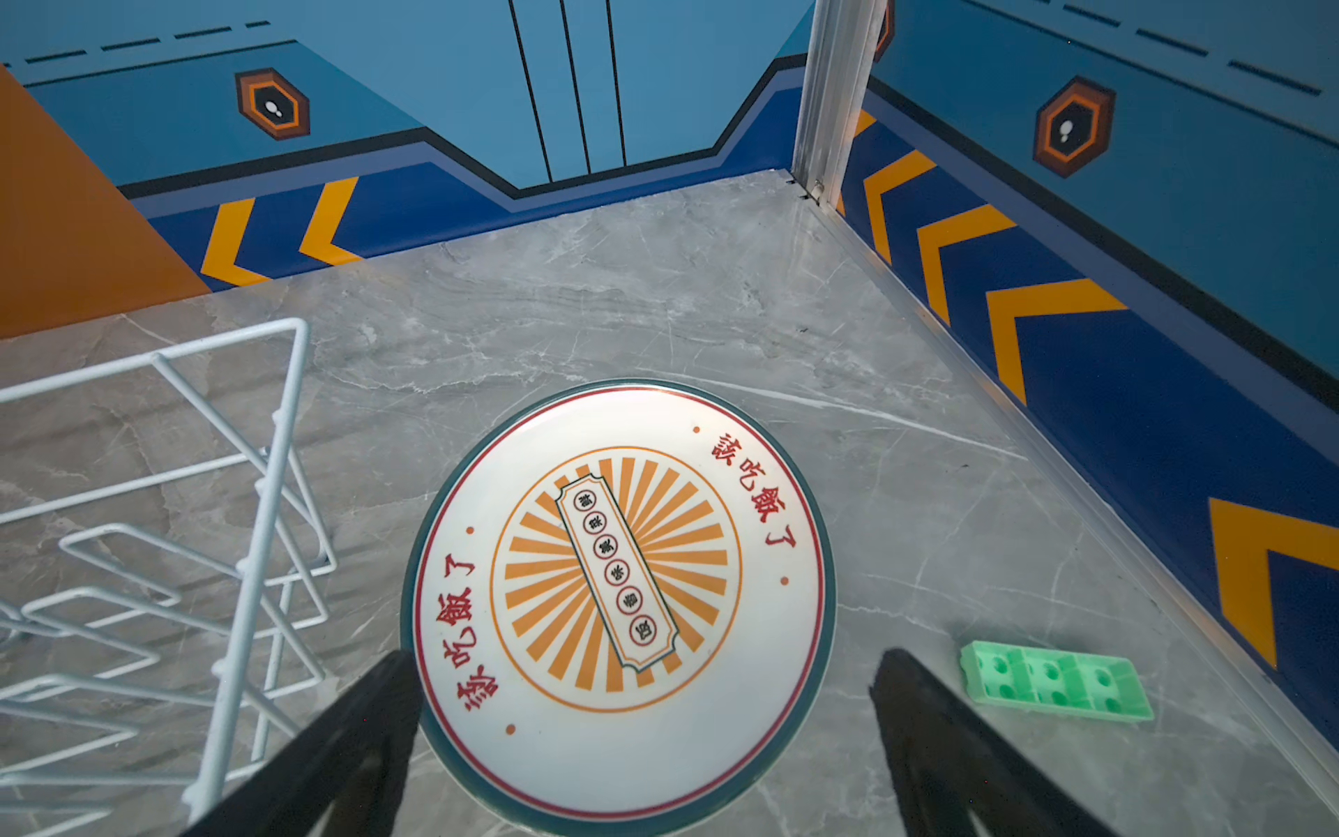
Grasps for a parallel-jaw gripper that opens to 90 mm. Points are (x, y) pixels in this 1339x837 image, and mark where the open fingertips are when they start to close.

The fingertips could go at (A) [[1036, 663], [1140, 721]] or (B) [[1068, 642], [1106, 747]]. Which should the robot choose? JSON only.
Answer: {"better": "B", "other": "finger_hits_object"}

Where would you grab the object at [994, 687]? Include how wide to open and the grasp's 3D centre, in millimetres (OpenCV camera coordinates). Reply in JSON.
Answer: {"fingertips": [[1022, 627], [1060, 752]], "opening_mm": 43, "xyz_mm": [162, 110, 196]}

